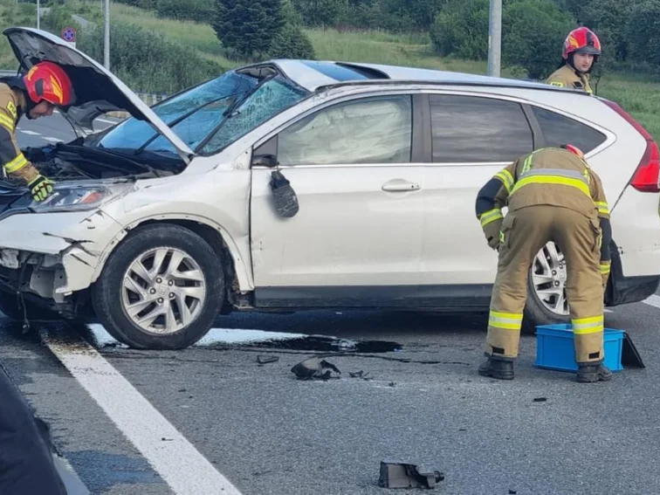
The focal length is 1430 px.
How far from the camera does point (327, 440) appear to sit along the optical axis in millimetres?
6466

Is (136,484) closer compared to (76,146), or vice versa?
(136,484)

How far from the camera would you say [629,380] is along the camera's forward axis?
8.12m

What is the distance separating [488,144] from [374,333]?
4.74 ft

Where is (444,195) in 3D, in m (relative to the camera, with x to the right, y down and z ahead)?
(0.71, -0.33, 8.87)

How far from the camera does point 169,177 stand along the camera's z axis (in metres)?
8.41

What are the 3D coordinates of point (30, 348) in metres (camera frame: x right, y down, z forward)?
(-1.73, 0.59, 8.39)

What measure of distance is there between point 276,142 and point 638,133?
2607 mm

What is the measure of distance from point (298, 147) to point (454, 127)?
3.53 ft

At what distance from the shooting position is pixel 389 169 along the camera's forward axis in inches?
345

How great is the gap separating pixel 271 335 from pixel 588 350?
7.23 ft

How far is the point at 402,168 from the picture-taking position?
8.80 metres

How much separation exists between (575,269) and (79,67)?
315 centimetres

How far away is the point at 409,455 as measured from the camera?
20.5 feet

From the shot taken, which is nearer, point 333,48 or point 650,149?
point 650,149

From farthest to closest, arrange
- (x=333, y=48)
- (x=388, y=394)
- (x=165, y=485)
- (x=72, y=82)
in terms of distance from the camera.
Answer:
(x=333, y=48), (x=72, y=82), (x=388, y=394), (x=165, y=485)

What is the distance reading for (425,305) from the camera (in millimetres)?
8934

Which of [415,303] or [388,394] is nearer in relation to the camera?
[388,394]

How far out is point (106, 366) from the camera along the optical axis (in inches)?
313

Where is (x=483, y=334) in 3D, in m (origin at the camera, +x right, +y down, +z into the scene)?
(1.03, 0.58, 9.55)

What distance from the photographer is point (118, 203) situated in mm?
8205

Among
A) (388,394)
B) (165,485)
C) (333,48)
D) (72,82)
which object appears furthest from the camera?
(333,48)

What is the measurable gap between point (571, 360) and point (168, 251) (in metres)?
2.42
